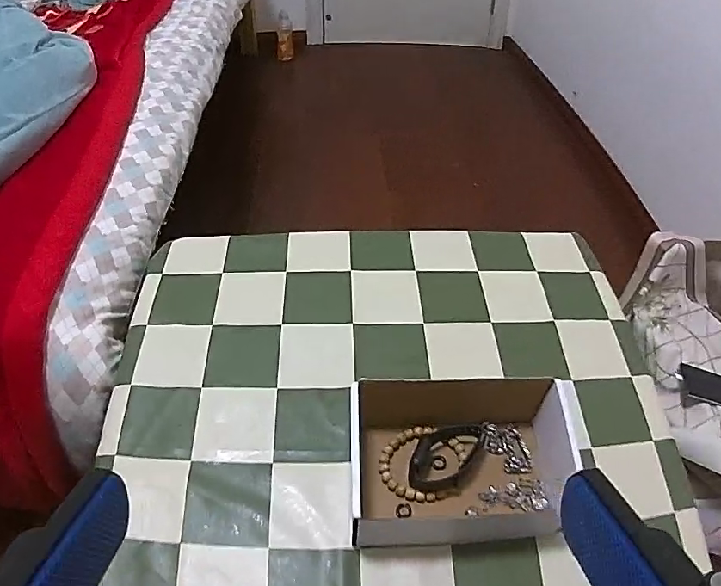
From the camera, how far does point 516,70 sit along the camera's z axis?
7.287 ft

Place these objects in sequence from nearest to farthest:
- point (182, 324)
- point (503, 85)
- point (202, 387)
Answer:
point (202, 387), point (182, 324), point (503, 85)

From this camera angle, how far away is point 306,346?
54.5 centimetres

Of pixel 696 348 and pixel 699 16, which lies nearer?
pixel 696 348

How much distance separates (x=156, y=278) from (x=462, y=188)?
1.114 m

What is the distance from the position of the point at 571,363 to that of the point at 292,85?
178.5 cm

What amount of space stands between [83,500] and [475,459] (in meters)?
0.416

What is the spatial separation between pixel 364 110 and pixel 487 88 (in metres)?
0.582

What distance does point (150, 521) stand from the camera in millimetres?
403

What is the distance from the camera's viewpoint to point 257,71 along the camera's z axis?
2100 millimetres

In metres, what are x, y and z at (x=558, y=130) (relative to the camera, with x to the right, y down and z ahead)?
(0.750, -0.618, 1.834)

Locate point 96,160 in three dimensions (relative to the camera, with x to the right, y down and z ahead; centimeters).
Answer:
(-40.2, -20.8, 72.2)

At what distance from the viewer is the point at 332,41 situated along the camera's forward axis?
2.324 metres

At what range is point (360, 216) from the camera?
1.421 meters

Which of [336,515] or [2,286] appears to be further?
[2,286]

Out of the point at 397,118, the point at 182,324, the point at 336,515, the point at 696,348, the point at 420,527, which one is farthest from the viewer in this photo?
the point at 397,118

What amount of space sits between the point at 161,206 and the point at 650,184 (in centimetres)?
129.0

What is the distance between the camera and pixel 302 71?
2.098 meters

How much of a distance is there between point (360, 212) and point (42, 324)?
1.025 meters

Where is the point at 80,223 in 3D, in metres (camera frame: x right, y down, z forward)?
(-0.369, -0.096, 0.625)

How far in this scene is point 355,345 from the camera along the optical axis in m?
0.547

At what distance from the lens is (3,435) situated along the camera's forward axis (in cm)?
51.9

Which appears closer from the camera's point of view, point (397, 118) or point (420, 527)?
point (420, 527)
